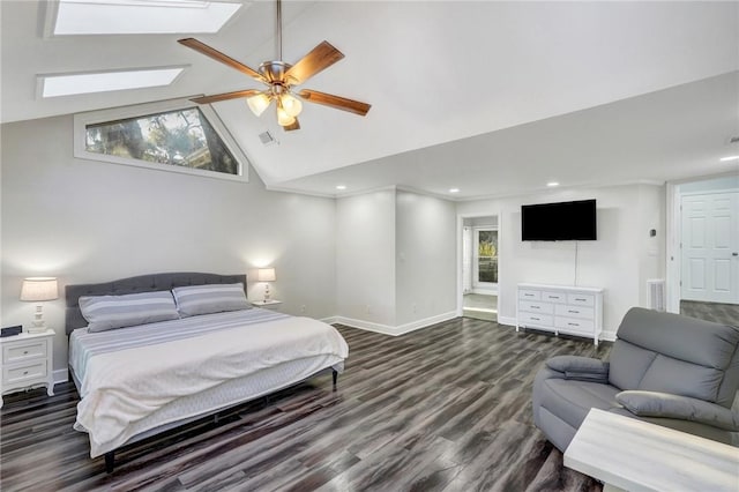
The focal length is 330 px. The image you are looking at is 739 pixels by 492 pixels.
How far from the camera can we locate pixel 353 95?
11.3 ft

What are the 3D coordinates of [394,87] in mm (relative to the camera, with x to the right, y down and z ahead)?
(238, -1523, 3195)

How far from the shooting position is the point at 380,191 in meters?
5.71

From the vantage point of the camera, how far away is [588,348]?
486 centimetres

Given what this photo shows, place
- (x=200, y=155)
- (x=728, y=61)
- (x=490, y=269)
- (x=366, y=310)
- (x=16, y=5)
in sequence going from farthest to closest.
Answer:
(x=490, y=269)
(x=366, y=310)
(x=200, y=155)
(x=728, y=61)
(x=16, y=5)

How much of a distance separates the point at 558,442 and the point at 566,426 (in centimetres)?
16

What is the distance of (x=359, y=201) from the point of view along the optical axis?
19.9 ft

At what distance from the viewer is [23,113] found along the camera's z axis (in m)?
3.15

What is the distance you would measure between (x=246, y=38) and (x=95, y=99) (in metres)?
1.73

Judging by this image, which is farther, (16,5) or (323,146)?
(323,146)

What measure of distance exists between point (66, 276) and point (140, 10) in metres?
3.07

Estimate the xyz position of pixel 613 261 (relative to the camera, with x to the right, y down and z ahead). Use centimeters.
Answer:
(384, 25, 524)

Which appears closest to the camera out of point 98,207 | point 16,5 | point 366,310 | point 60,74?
point 16,5

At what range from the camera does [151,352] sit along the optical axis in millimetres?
2602

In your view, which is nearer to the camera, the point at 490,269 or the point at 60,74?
the point at 60,74

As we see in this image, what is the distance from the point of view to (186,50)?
289cm

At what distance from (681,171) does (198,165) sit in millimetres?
6739

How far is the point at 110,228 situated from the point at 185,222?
84 cm

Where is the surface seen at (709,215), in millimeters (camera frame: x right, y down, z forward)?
(7412, -667, 7262)

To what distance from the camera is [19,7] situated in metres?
1.71

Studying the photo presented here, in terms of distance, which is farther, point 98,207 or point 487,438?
point 98,207

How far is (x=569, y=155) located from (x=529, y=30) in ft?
6.12

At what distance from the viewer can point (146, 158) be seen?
14.1 ft
